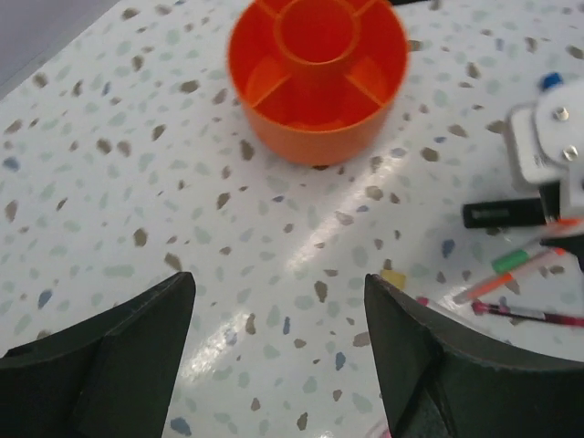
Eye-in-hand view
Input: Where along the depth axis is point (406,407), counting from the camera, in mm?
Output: 95
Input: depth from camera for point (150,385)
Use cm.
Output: 10
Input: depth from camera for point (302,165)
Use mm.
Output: 368
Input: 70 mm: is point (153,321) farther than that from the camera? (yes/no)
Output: yes
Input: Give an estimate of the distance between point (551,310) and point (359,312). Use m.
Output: 0.18
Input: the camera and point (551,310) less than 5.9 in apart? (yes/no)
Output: no
